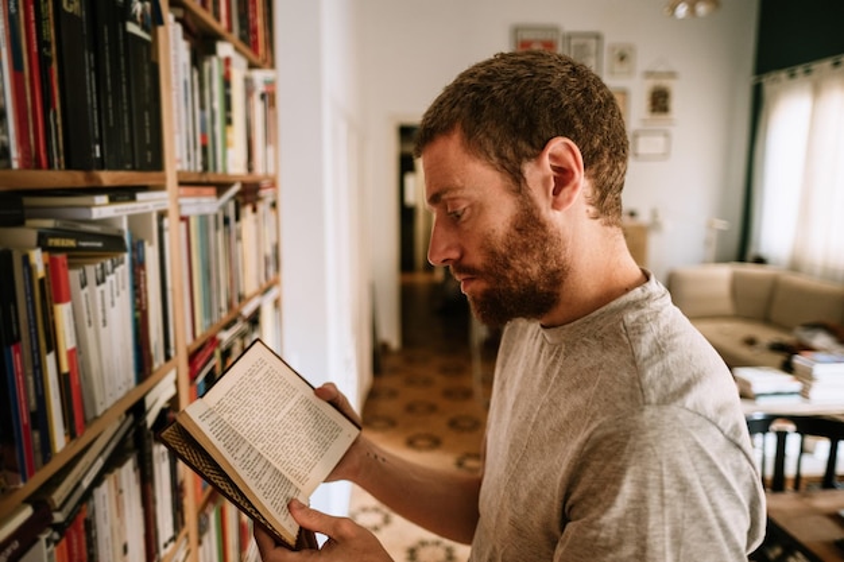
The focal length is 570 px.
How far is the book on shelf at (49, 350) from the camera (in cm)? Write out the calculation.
Opposite edges: (36, 249), (59, 451)
Physical size ~ 25.0 cm
Size in the image = sqrt((59 - 36)**2 + (451 - 249)**2) = 203 px
Distance from the camera = focal length * physical size / size in the image = 570 * 25.0 / 203 = 70.2 cm
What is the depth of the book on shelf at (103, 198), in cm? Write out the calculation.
Opposite edges: (22, 200), (167, 195)
Physical size ~ 21.3 cm
Size in the image = sqrt((167 - 22)**2 + (200 - 195)**2) = 145 px
Distance from the camera = focal length * physical size / size in the image = 570 * 21.3 / 145 = 83.7 cm
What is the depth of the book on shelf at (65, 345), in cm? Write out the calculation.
Opposite edges: (57, 254), (77, 436)
Physical size ~ 23.8 cm
Size in the image = sqrt((77 - 57)**2 + (436 - 254)**2) = 183 px
Distance from the camera = focal length * physical size / size in the image = 570 * 23.8 / 183 = 74.1 cm
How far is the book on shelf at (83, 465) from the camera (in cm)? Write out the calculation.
Opposite edges: (129, 413), (46, 504)
Physical size ~ 17.5 cm
Size in the image = sqrt((129 - 46)**2 + (504 - 413)**2) = 123 px
Distance from the camera = focal length * physical size / size in the image = 570 * 17.5 / 123 = 81.1 cm
